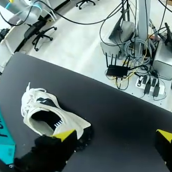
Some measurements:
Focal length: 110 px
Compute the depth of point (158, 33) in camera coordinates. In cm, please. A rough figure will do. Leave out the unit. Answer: 77
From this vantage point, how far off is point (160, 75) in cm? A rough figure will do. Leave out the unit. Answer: 83
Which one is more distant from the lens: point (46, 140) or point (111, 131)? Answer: point (111, 131)
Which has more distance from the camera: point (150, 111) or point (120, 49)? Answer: point (120, 49)
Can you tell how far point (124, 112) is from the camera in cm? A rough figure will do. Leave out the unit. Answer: 26
